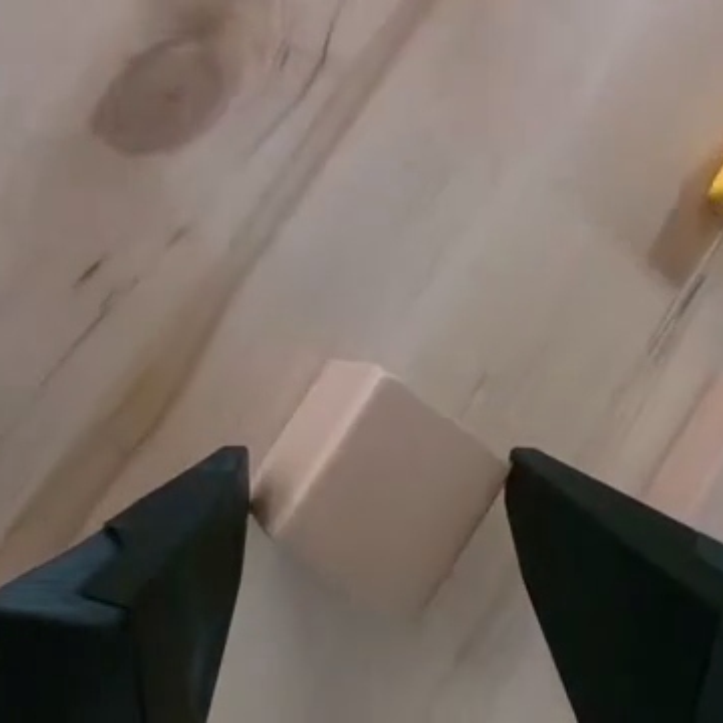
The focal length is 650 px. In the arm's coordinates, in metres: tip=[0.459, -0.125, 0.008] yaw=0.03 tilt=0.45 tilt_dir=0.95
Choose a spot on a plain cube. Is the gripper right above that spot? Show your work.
Plain cube: pixel (382, 483)
Where the gripper would land: (389, 480)
Error right in the picture ≈ -0.004 m
Error up in the picture ≈ 0.001 m
Picture right, in the arm's axes = (cos(yaw), sin(yaw)) = (cos(0.03), sin(0.03)) = (1.000, 0.030)
Picture up, in the arm's axes = (-sin(yaw), cos(yaw)) = (-0.030, 1.000)
Move = error right · picture right + error up · picture up = -0.004 · (1.000, 0.030) + 0.001 · (-0.030, 1.000) = (-0.004, 0.001) m
New position = tip + move = (0.459, -0.125) + (-0.004, 0.001) = (0.455, -0.124) m
Length of the move = √((-0.004)² + 0.001²) = 0.004 m
Lined up (within 0.02 m)? 0.004 < 0.02, so yes
